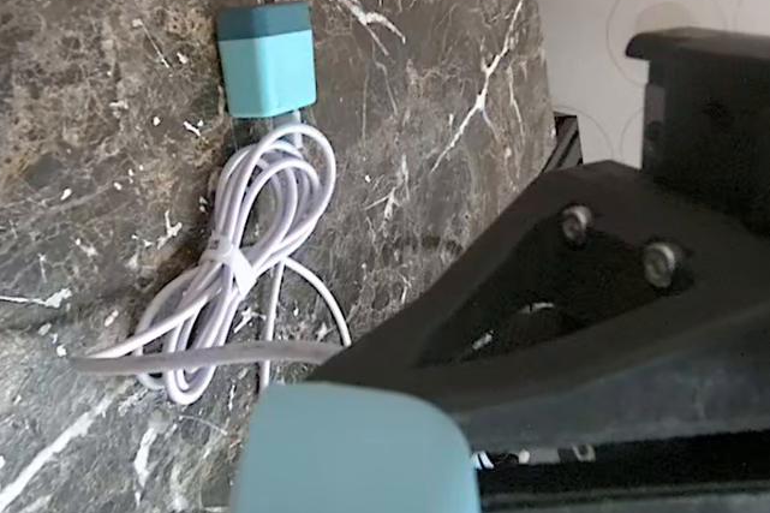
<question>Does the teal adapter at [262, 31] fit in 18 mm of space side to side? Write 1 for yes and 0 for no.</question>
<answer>0</answer>
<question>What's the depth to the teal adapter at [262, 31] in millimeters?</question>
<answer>339 mm.</answer>
